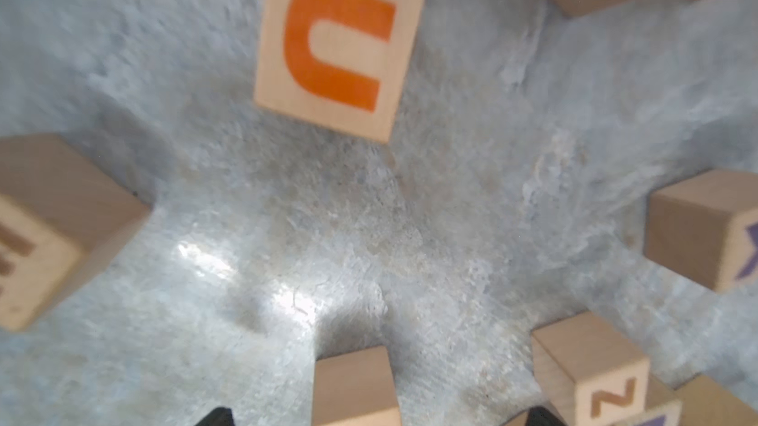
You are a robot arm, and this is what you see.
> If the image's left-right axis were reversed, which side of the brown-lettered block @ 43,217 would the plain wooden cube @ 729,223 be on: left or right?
left
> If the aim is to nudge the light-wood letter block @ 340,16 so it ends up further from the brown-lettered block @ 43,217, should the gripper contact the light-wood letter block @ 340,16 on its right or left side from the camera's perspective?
left
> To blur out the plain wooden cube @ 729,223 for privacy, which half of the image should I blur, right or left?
right
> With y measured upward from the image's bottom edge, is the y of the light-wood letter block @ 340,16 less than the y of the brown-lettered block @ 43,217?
no
